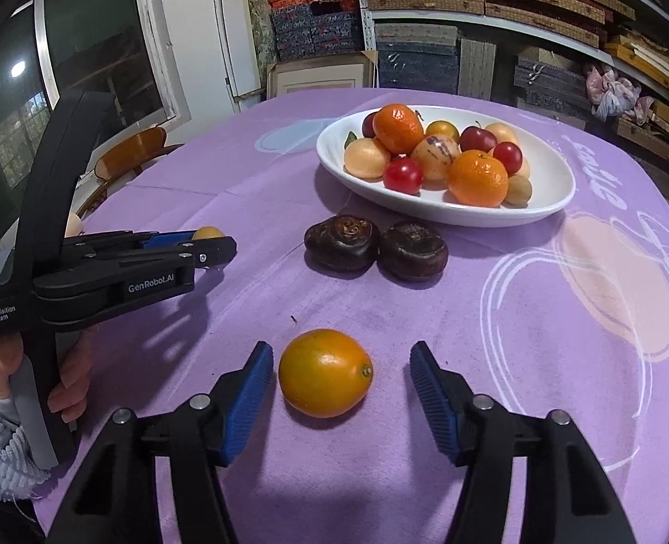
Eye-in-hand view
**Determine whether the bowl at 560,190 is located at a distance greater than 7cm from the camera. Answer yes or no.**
Yes.

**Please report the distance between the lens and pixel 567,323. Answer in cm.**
12.7cm.

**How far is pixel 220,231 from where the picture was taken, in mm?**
200mm.

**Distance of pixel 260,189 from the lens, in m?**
0.271m.

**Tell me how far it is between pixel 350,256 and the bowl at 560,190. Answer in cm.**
19.6cm.

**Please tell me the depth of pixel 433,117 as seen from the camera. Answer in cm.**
31.2cm.

